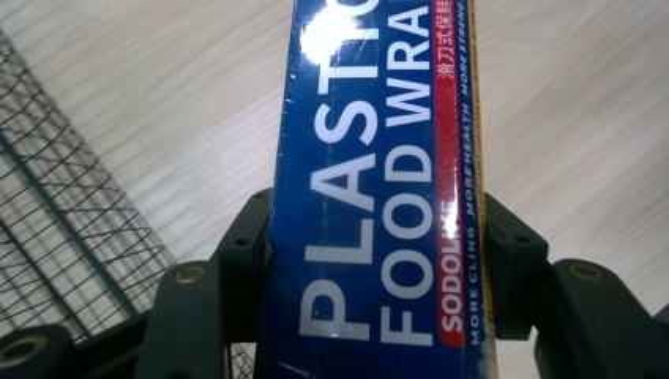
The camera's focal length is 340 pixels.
- Relative to the camera, is the spot at 568,117 farther off than the spot at 305,275? Answer in JSON.
- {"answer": true}
- Where along the depth axis is the box at 371,190, counting from the camera in meters? Round it. Answer in JSON.
- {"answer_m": 0.08}
- Guess how far the spot at 466,120 is from the lens. Report lengths in meters. Round it. Answer in JSON.
- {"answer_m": 0.08}
- If I'm looking through this camera, how far away is the spot at 336,117 in meters? Round it. Answer in JSON.
- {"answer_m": 0.08}
- Let me know the depth of the spot at 456,340. Report lengths in meters. Round it. Answer in JSON.
- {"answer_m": 0.06}
